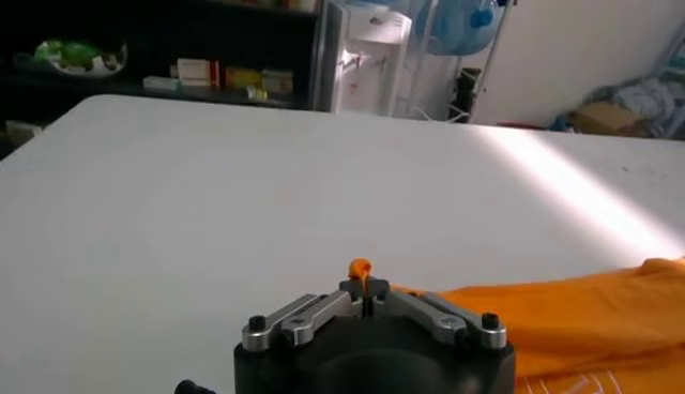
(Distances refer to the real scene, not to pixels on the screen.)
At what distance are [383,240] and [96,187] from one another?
11.45 inches

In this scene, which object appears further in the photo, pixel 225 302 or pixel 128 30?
pixel 128 30

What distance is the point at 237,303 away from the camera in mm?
258

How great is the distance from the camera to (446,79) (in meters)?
1.935

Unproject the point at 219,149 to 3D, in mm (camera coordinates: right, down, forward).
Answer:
(-161, -65, 448)

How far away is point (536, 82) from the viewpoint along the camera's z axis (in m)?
2.086

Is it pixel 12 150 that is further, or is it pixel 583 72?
pixel 583 72

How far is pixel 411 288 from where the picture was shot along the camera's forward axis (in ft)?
0.971

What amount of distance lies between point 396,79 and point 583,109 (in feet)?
4.552

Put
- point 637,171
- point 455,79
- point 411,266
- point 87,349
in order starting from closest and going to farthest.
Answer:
point 87,349
point 411,266
point 637,171
point 455,79

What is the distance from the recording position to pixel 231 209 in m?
0.350

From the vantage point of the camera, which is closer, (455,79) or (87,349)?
(87,349)

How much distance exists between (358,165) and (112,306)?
12.18 inches

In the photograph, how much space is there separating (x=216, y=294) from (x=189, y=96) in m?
1.486

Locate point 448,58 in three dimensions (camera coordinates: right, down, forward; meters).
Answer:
(0.554, -0.759, 1.875)

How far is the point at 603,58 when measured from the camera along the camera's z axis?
206.7cm

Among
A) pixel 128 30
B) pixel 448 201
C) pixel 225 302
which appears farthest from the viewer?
pixel 128 30

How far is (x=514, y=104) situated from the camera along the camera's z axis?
2.142 m

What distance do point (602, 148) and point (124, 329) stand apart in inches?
31.31

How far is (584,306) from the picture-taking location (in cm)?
27.1

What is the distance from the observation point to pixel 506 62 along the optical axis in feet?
6.493

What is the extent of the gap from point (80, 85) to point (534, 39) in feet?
7.292

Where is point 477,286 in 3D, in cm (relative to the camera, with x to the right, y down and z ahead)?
(11.2, 7.3, 29.8)
